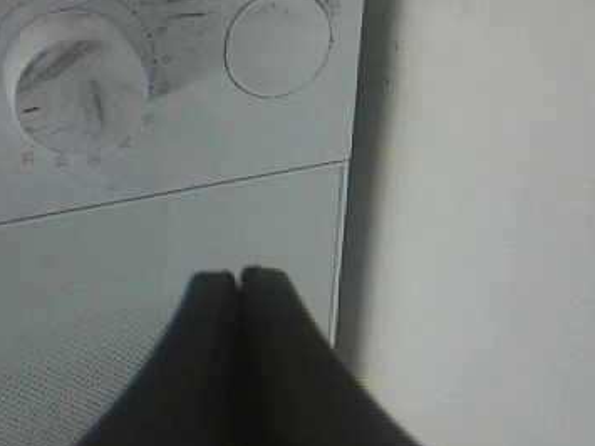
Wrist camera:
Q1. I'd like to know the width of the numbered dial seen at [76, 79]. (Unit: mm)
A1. 35 millimetres

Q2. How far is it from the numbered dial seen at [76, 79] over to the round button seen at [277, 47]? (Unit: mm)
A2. 67 millimetres

